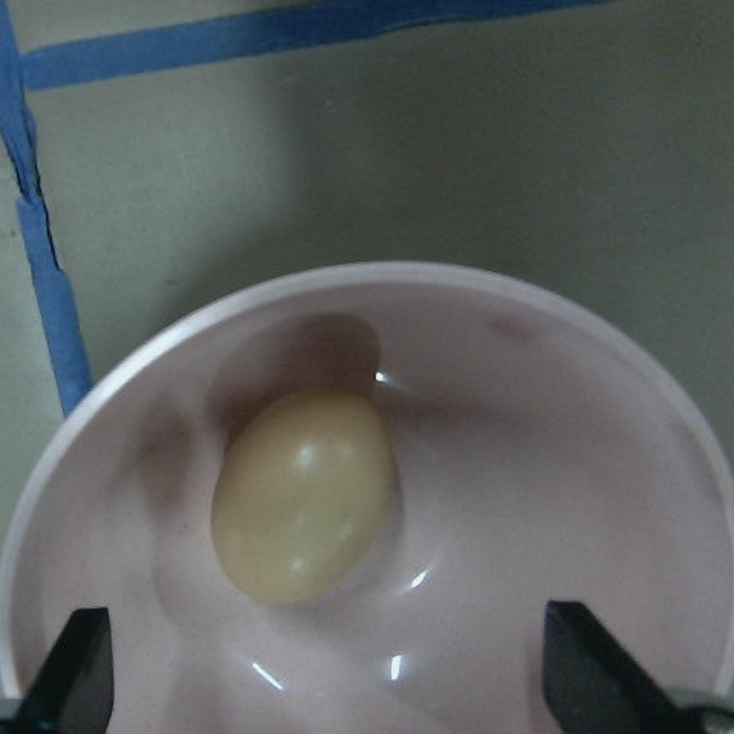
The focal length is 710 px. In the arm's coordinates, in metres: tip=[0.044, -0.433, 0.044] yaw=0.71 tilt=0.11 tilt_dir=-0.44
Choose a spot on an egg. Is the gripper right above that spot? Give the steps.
Egg: at (305, 485)
Where the gripper would land: (316, 597)
Gap right in the picture ≈ -0.002 m
Gap up in the picture ≈ 0.028 m
Picture right, in the arm's axes = (cos(yaw), sin(yaw)) = (cos(0.71), sin(0.71)) = (0.758, 0.652)
Picture up, in the arm's axes = (-sin(yaw), cos(yaw)) = (-0.652, 0.758)
Move = gap right * picture right + gap up * picture up = -0.002 * (0.758, 0.652) + 0.028 * (-0.652, 0.758) = (-0.020, 0.020) m
Goal = tip + move = (0.044, -0.433) + (-0.020, 0.020) = (0.024, -0.413) m
Length of the move = sqrt((-0.020)^2 + 0.020^2) = 0.028 m
Lined up (within 0.02 m)? 0.028 >= 0.02, so no
